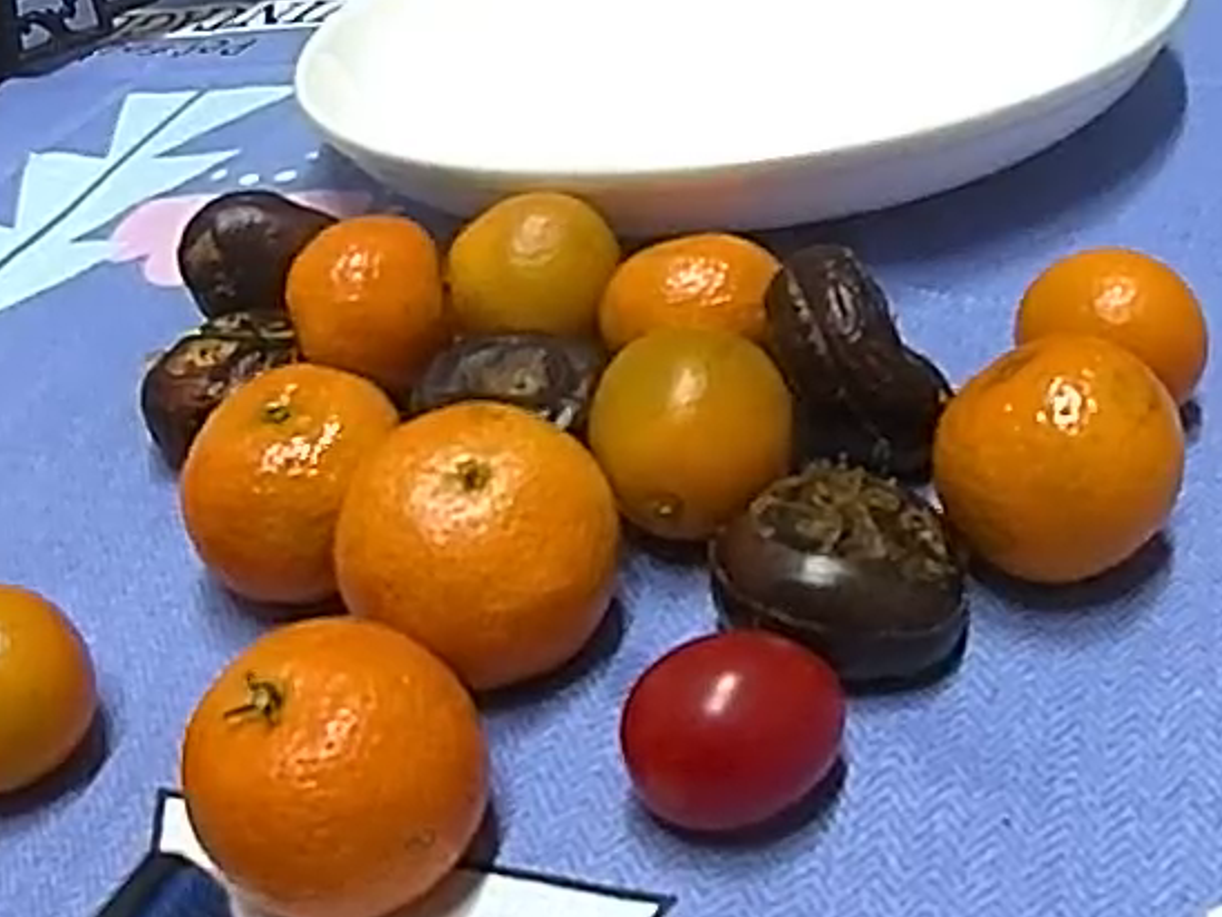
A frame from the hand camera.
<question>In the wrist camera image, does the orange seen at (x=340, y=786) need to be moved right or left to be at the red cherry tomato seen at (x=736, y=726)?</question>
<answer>right</answer>
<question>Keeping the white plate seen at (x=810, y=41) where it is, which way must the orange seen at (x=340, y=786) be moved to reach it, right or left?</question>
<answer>right</answer>
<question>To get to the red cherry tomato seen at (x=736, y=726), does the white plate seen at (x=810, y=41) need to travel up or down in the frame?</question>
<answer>down</answer>
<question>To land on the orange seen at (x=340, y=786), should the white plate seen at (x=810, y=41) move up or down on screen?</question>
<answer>down</answer>
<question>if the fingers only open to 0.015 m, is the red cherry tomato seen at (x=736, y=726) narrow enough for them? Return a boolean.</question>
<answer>false</answer>
